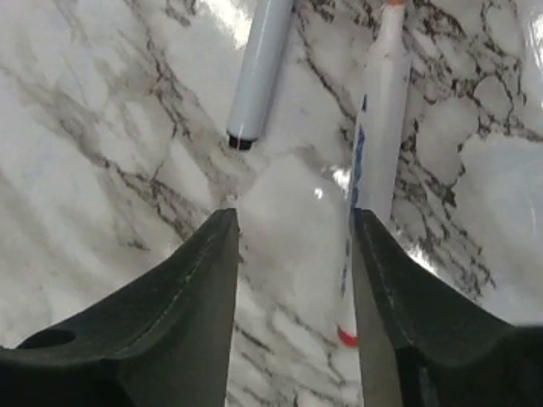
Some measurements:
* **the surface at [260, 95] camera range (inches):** 6.8
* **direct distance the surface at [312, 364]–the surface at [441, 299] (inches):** 5.2
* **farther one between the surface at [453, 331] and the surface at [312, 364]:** surface at [312, 364]
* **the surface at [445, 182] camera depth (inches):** 6.7
